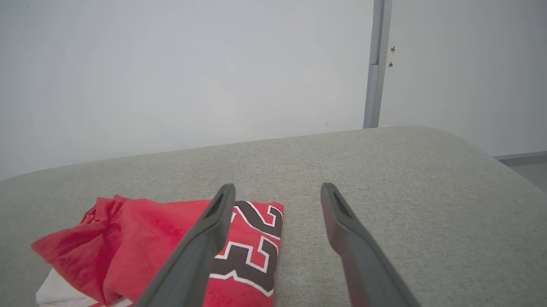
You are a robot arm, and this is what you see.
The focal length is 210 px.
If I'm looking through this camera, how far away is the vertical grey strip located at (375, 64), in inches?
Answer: 20.9 in
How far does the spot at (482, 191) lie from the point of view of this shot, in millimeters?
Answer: 231 mm
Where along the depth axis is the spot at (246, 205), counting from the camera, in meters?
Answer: 0.220 m
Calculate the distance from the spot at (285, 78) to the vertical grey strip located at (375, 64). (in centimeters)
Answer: 23.2 cm
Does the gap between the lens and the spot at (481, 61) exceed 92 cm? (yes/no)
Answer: no
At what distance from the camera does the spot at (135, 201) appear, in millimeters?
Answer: 225 mm
